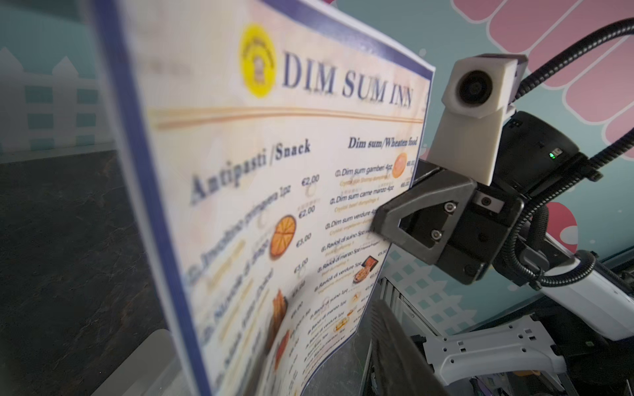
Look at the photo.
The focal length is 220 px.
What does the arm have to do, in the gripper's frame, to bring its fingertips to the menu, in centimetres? left by 1, up by 8, back by 1
